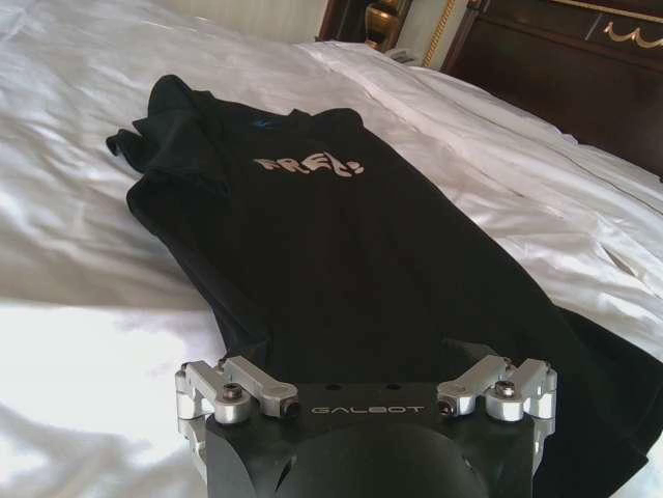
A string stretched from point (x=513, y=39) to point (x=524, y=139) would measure 125.4 cm.
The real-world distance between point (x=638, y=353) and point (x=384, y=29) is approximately 252.4 cm.
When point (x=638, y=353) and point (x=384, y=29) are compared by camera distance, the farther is point (x=384, y=29).
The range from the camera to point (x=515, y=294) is 41.7 cm.
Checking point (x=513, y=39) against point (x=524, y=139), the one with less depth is point (x=524, y=139).
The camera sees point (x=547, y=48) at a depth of 175.2 cm.
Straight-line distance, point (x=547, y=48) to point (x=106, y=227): 200.2 cm.
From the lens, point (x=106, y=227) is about 33.5 cm away.
